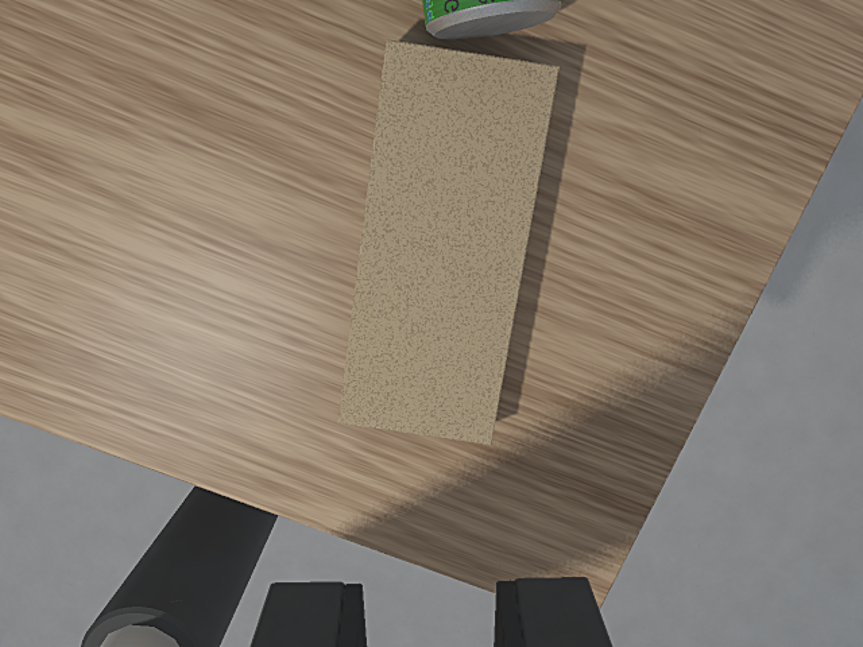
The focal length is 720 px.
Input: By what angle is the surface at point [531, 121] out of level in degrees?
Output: approx. 0 degrees
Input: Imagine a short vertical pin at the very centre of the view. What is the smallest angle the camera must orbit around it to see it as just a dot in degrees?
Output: approx. 13 degrees
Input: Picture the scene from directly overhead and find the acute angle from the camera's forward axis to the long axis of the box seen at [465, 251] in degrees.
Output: approx. 6 degrees
